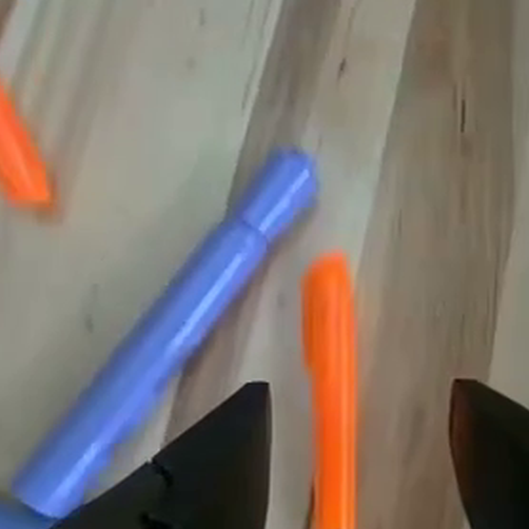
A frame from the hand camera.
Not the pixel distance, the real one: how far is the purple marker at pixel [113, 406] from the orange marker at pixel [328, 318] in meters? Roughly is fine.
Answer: ~0.06 m
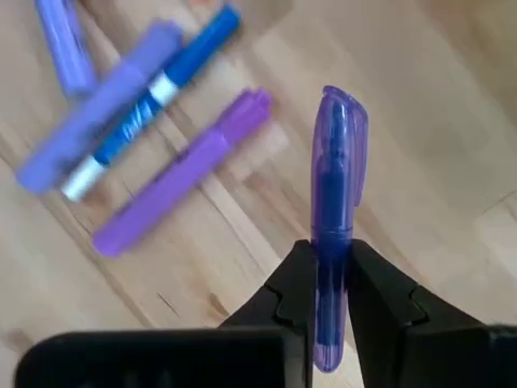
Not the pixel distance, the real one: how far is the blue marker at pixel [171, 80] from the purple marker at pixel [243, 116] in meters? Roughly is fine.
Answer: ~0.04 m
